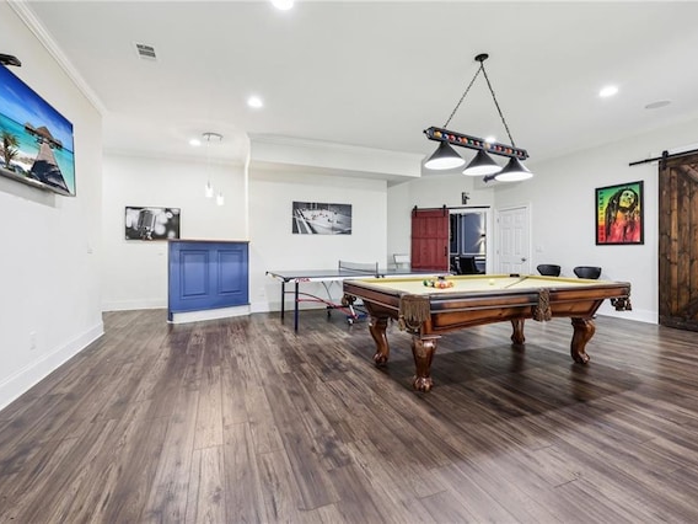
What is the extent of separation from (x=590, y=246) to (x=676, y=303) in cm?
148

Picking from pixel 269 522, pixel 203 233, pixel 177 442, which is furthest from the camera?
pixel 203 233

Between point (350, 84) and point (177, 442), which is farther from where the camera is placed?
point (350, 84)

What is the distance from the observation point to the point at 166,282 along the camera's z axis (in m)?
6.36

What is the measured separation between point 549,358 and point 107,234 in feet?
23.5

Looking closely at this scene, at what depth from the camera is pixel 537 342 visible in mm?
4045

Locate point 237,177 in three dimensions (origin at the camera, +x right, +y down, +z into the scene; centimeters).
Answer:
(-237, -179, 694)

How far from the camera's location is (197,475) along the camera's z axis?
62.9 inches

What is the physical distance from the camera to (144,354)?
344cm

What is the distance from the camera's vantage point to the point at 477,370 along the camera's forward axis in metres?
3.07

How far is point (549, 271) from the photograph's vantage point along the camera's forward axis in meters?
6.25

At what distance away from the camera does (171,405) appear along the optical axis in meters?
2.33

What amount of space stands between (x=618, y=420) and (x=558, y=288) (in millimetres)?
1088

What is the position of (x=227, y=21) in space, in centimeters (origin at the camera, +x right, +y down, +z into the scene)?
(-100, -197, 268)

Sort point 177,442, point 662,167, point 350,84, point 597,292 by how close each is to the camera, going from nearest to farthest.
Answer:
point 177,442
point 597,292
point 350,84
point 662,167

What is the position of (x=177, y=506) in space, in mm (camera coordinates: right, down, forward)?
(-739, 1048, 1399)

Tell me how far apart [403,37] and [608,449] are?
3323 mm

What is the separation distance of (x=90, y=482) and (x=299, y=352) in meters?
2.19

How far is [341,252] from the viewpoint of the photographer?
21.5 feet

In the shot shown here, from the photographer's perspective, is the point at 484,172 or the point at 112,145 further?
the point at 112,145

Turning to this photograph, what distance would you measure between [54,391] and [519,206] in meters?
7.97

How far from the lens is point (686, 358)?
11.3ft

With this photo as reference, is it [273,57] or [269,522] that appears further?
[273,57]
